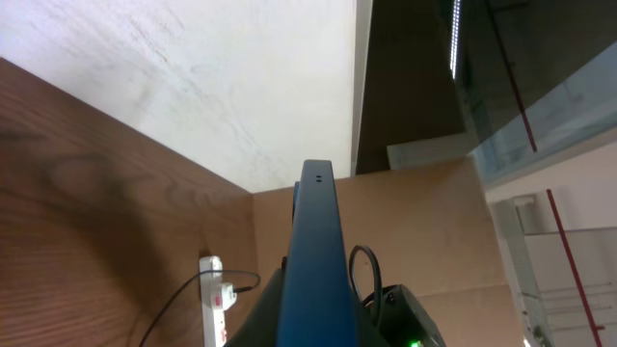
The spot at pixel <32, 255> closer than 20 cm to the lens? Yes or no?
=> no
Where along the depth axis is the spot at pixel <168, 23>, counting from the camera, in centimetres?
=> It's about 29.9 cm away.
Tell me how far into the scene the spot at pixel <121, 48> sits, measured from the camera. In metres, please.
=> It's 0.322 m away.
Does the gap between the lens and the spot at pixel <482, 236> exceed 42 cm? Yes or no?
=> yes
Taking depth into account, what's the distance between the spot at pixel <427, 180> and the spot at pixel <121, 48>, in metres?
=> About 0.928 m.
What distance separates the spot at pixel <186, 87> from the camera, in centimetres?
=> 40.7 cm, roughly.
